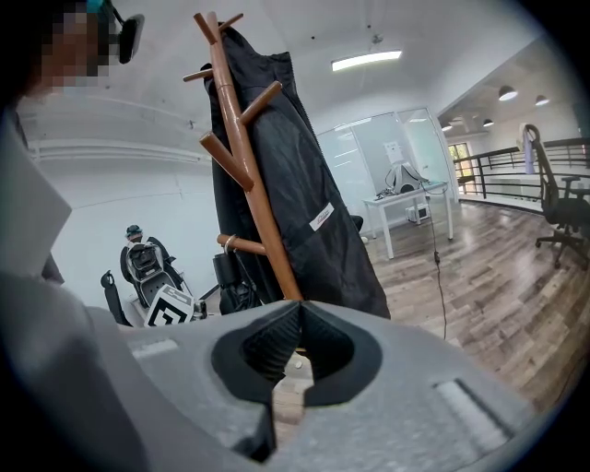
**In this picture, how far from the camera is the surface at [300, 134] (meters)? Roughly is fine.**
0.2

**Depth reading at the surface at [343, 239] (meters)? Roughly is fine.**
0.2

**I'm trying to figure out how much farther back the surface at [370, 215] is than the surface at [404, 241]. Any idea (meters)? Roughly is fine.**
0.7

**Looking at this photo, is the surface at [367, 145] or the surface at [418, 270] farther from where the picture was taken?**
surface at [367, 145]

